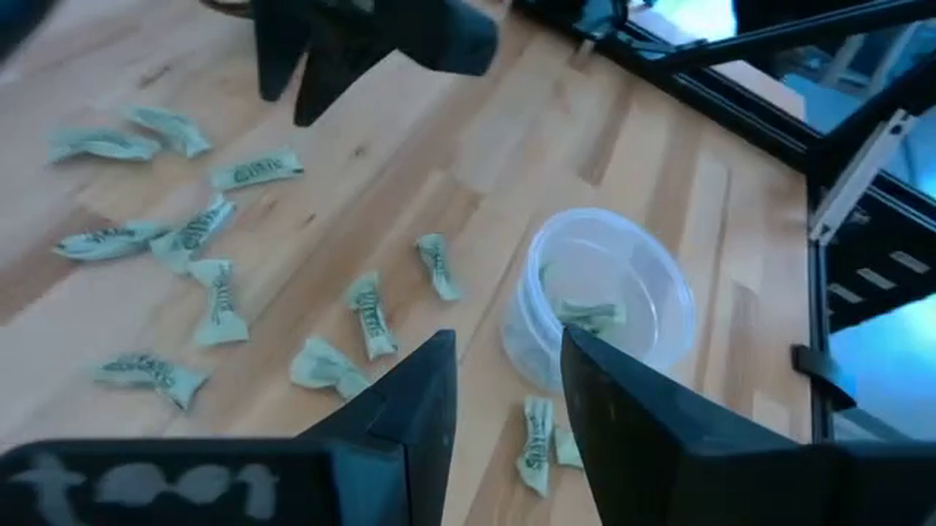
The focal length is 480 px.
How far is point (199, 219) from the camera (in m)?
0.296
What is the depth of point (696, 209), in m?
0.471
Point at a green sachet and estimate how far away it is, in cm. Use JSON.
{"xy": [430, 243], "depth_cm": 34.3}
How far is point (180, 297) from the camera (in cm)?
27.6
